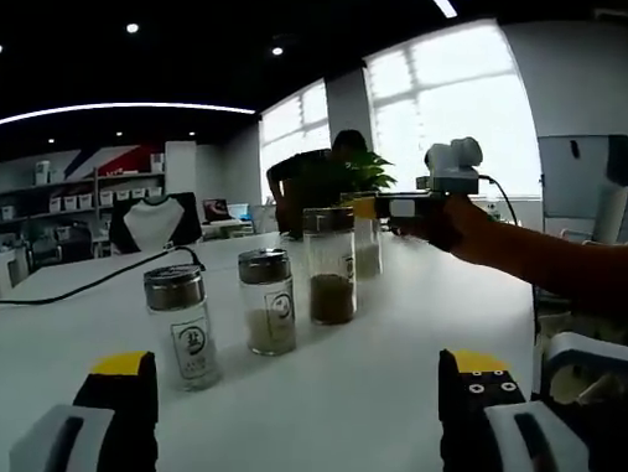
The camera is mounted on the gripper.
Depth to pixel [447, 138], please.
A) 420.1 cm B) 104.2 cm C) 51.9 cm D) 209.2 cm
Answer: D
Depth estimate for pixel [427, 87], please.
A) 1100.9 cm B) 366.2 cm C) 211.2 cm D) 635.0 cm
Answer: C
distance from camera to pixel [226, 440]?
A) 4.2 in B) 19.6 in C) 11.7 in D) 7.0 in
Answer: A
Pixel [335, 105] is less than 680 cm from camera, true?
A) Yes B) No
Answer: A
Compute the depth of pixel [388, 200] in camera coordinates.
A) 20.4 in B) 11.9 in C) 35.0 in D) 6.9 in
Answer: B
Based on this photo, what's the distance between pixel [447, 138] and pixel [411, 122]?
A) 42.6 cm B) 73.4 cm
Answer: A
